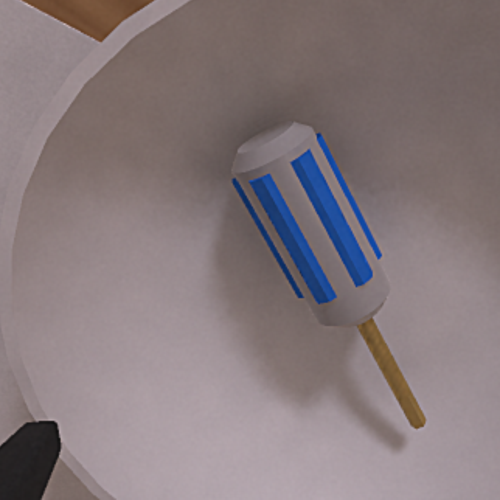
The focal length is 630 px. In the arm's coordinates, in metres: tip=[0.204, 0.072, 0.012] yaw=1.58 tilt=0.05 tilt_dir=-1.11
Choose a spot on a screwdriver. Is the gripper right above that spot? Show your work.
Screwdriver: pixel (319, 238)
Where the gripper would land: (291, 274)
Gap right in the picture ≈ 0.006 m
Gap up in the picture ≈ 0.019 m
Picture right, in the arm's axes = (cos(yaw), sin(yaw)) = (cos(1.58), sin(1.58)) = (-0.009, 1.000)
Picture up, in the arm's axes = (-sin(yaw), cos(yaw)) = (-1.000, -0.009)
Move = gap right * picture right + gap up * picture up = 0.006 * (-0.009, 1.000) + 0.019 * (-1.000, -0.009) = (-0.019, 0.006) m
Target = tip + move = (0.204, 0.072) + (-0.019, 0.006) = (0.185, 0.078) m
Length of the move = sqrt((-0.019)^2 + 0.006^2) = 0.01992 m
Lined up (within 0.02 m)? 0.01992 < 0.02, so yes
